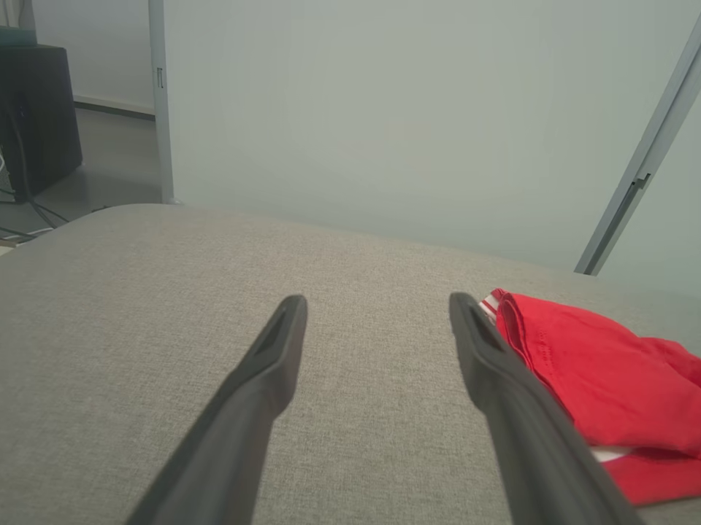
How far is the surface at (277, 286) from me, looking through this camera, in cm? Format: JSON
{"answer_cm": 35.1}
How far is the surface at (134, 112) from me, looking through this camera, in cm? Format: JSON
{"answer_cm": 261.7}
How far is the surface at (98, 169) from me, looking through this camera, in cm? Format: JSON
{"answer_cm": 196.7}
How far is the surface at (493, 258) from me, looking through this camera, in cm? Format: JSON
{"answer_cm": 50.0}
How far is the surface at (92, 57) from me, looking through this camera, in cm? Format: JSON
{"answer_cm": 238.3}
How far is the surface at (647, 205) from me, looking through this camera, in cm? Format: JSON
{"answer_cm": 74.9}
